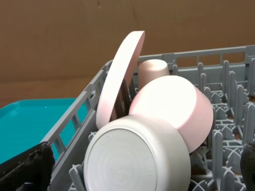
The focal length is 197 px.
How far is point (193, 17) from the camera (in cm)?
54.2
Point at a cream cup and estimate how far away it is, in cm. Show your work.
Position in the image: (153, 73)
Edges: (138, 77), (166, 63)
Size in the image = √((166 - 138)² + (77 - 63)²) = 31 px
Physical size ≈ 6.0 cm
Depth = focal length · physical size / size in the image = 197 · 6.0 / 31 = 38.1 cm
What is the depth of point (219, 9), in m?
0.521
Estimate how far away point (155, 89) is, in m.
0.273
